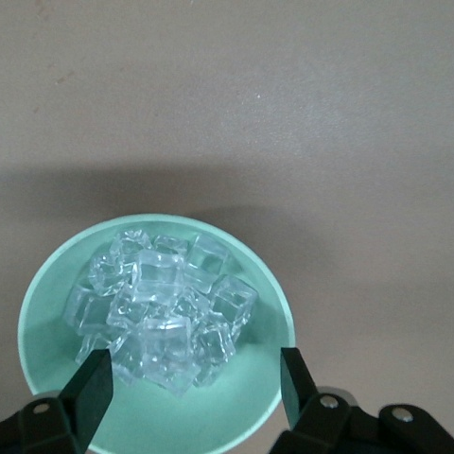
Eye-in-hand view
Which way sideways should the green bowl located at (147, 420) move so that it sits halfway across the photo horizontally? Answer: right
Against the ice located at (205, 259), is the green bowl located at (147, 420) down or up in the picture? Answer: down
Moving the gripper 4 inches ahead, are its fingertips left short of the ice? Answer yes or no. Answer: no
After a forward step of 2 inches, would the gripper's fingertips sit beyond the green bowl located at (147, 420)? Answer yes or no. Answer: yes
